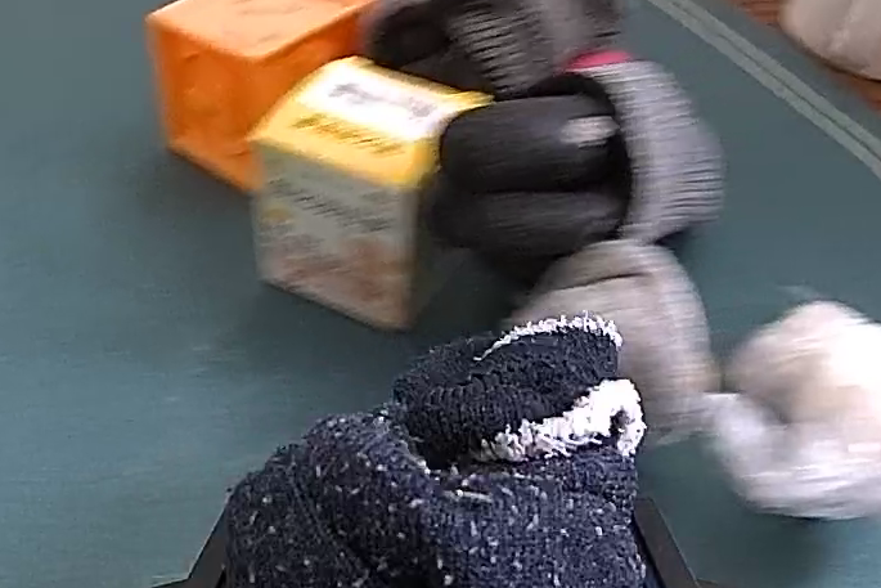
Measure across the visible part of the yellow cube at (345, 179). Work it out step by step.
Real span ≈ 6.7 cm
Endpoints: (306, 299), (382, 69)
Apparent span = sqrt((382 - 306)^2 + (299 - 69)^2) = 242 px
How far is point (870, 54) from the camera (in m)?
0.353
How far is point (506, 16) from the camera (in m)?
0.224
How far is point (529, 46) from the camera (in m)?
0.227
